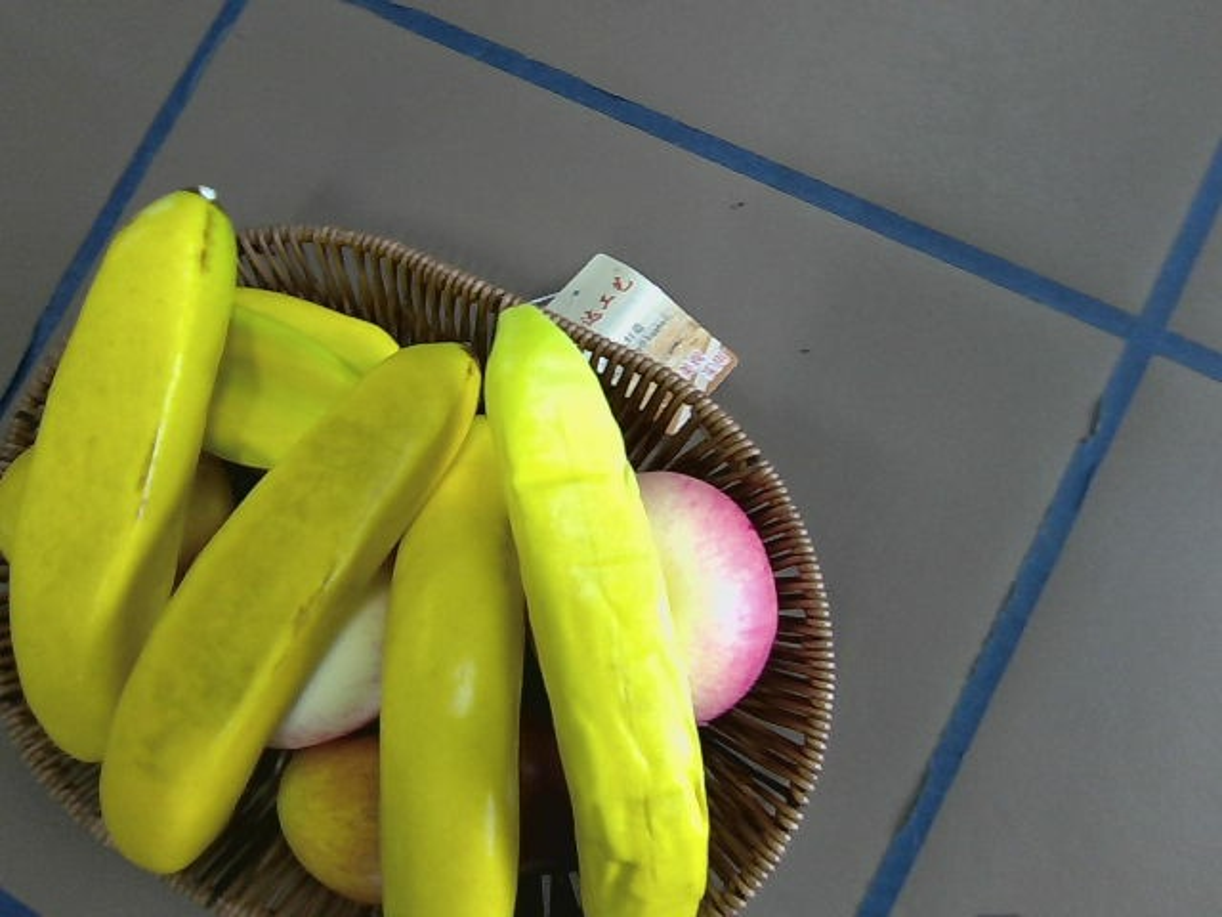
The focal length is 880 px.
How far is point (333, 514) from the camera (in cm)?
24.8
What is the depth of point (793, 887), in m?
0.315
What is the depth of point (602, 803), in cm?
21.0
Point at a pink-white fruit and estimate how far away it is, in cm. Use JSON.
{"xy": [715, 554], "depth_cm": 25.6}
